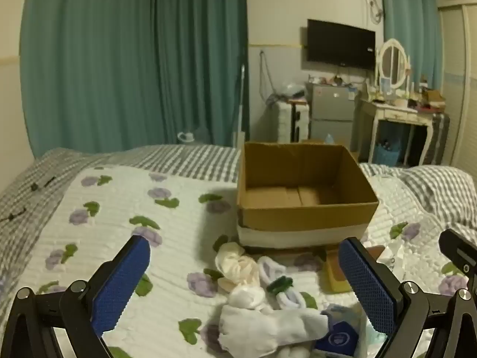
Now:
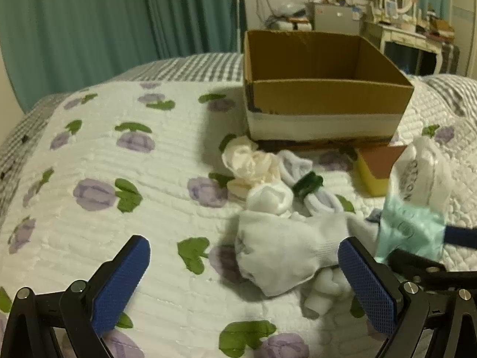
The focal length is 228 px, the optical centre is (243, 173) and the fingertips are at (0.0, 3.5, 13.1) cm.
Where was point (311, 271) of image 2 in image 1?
[271, 348]
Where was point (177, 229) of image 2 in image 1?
[179, 310]
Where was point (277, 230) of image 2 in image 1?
[246, 321]
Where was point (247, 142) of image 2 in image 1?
[236, 248]
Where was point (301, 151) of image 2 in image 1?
[280, 254]
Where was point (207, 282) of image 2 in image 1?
[199, 350]
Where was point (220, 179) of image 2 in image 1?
[213, 275]
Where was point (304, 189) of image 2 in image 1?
[276, 288]
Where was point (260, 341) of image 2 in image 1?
out of view
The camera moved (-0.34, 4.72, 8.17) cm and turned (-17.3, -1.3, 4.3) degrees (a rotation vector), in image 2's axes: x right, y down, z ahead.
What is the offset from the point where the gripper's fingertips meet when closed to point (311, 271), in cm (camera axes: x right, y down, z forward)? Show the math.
Match in image 1: (271, 348)
Lens distortion: too large to triangulate
Estimated depth ≈ 16.2 cm
Right of the camera ≈ 5.4 cm
Down from the camera ≈ 7.7 cm
From the fingertips = (right, down, depth) − fingertips = (5.4, 7.7, 16.2) − (0.0, 3.5, 13.1) = (5.4, 4.2, 3.1) cm
Is that point where the fingertips would close? no
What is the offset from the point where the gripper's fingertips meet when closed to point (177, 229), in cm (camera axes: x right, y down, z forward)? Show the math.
Match in image 1: (179, 310)
Lens distortion: too large to triangulate
Estimated depth ≈ 20.3 cm
Right of the camera ≈ -6.1 cm
Down from the camera ≈ 5.2 cm
From the fingertips = (right, down, depth) − fingertips = (-6.1, 5.2, 20.3) − (0.0, 3.5, 13.1) = (-6.1, 1.7, 7.2) cm
Is that point where the fingertips would close? no
